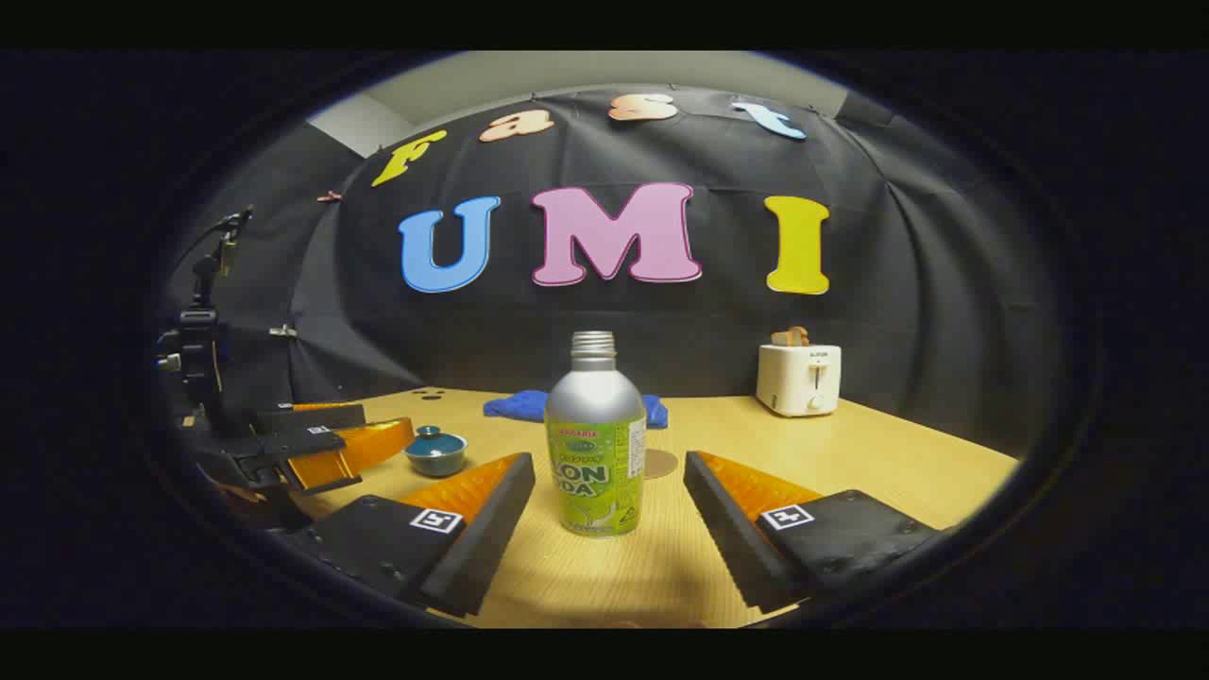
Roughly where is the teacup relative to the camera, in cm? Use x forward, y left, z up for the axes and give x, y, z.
(27.2, 18.5, -12.9)
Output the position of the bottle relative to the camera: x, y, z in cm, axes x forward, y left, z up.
(16.6, 0.6, -6.3)
